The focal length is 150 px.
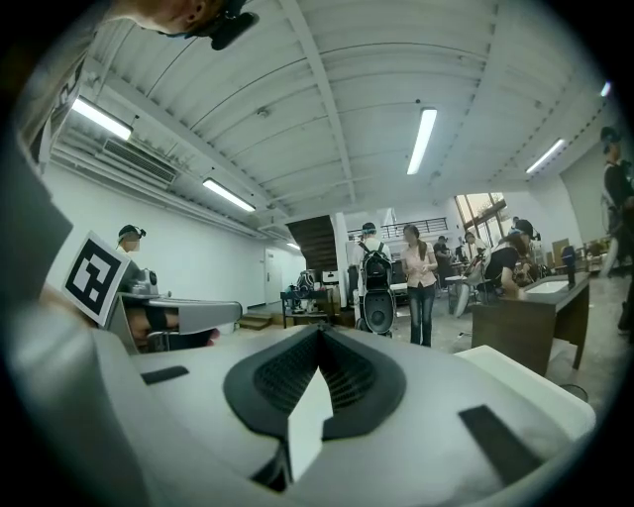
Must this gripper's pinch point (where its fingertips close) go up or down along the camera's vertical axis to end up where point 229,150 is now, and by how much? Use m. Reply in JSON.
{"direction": "up", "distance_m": 1.473}

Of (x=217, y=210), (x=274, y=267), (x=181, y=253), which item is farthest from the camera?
(x=274, y=267)

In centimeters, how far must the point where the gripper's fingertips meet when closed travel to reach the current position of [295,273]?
604.2

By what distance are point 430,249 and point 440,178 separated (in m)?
2.234

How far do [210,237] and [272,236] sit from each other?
6.075ft

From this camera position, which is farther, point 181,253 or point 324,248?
point 324,248

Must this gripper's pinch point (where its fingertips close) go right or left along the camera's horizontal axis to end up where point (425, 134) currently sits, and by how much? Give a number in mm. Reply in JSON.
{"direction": "right", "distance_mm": 1249}

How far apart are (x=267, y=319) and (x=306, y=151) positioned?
3.550 metres

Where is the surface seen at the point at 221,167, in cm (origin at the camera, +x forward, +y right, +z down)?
(178.7, -139.1, -120.6)

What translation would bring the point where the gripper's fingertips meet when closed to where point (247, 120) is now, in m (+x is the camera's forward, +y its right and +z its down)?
(1.202, -0.806, -1.569)

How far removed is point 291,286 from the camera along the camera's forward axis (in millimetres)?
2984

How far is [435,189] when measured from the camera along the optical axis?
279.2 cm

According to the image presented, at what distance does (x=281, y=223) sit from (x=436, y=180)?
12.502ft

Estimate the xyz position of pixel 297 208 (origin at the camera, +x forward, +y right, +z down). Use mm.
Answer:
(3624, -490, -1059)

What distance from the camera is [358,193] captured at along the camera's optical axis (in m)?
3.156

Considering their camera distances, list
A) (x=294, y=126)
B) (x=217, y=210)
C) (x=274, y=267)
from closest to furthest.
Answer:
1. (x=294, y=126)
2. (x=217, y=210)
3. (x=274, y=267)

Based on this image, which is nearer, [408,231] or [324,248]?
[408,231]

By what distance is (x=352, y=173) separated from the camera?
2.500 m

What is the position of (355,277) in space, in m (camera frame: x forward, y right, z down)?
(3.260, 0.846, 0.602)

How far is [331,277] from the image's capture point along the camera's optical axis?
403.2 cm

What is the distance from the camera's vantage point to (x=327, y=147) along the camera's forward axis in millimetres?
1871

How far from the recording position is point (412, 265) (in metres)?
1.557

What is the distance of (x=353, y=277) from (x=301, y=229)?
2025 mm

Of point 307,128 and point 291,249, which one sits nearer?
point 307,128

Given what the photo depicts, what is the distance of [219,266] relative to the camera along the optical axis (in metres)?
3.289

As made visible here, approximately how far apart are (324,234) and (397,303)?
265.9 centimetres

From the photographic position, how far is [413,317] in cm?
152.7
